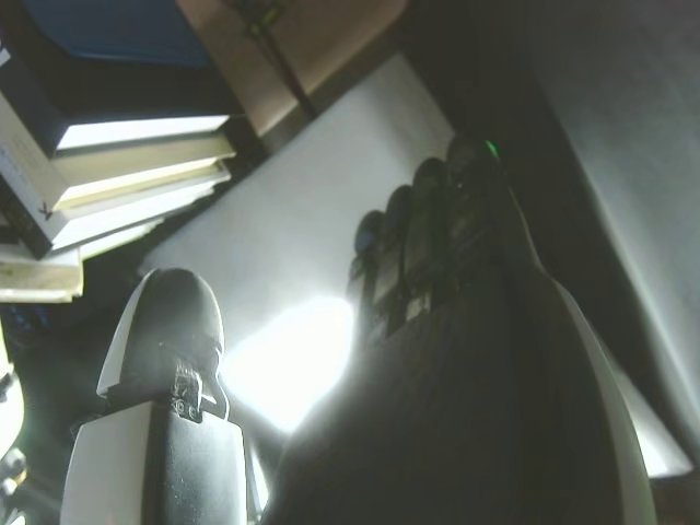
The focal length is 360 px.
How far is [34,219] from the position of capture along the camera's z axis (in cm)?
23.9

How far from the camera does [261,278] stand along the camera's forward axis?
0.527 metres

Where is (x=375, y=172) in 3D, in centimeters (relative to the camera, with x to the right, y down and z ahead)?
(0.1, -11.9, 40.0)

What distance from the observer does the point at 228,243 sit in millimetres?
523

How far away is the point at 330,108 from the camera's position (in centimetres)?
38.5

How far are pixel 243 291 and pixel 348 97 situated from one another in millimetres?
324

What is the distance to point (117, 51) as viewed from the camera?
0.737ft

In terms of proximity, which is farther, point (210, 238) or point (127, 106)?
point (210, 238)

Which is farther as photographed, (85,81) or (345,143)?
(345,143)

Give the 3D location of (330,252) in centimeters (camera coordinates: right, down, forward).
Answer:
(-5.7, -3.5, 46.7)

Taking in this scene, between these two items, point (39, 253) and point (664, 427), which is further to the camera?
point (664, 427)

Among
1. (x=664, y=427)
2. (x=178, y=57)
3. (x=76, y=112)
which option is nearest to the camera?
(x=76, y=112)

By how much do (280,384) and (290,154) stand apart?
0.385 meters

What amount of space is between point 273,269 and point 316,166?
0.547ft

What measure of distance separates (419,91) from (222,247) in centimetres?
34.3

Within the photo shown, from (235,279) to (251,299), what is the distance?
0.122 feet

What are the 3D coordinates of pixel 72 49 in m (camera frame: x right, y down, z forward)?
(-0.173, -0.131, 0.200)

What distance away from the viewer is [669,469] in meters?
0.582

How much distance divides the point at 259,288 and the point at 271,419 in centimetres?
28.8

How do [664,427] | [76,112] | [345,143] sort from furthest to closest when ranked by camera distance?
[664,427], [345,143], [76,112]

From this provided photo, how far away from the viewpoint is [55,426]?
26.92 inches

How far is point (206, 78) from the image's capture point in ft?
0.931

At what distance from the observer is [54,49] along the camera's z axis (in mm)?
192
